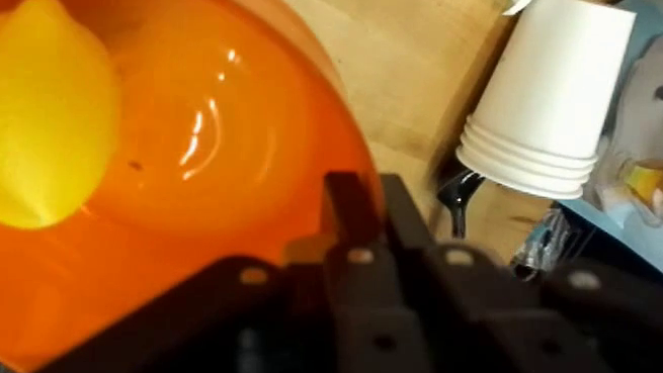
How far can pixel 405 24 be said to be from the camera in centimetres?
39.8

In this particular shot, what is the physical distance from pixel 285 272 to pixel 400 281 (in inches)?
0.78

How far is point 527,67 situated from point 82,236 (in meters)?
0.327

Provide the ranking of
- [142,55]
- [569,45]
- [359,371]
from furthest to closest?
[569,45] → [142,55] → [359,371]

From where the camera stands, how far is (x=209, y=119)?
0.600ft

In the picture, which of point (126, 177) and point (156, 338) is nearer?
point (156, 338)

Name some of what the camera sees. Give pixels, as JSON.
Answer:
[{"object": "yellow lemon", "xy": [23, 112]}]

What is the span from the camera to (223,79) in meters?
0.177

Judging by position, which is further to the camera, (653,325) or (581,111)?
(581,111)

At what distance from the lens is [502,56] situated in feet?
1.556

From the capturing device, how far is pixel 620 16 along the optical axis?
448mm

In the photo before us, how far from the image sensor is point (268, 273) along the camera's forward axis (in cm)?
11.9

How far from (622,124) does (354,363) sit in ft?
1.532

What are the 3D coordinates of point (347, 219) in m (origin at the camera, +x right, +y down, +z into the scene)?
(0.003, 0.006, 0.146)

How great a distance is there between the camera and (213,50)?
173 mm

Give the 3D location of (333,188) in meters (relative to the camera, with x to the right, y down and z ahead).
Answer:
(0.000, 0.000, 0.160)

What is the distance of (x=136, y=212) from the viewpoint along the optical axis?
198 mm

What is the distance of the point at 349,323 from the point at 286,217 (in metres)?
0.094
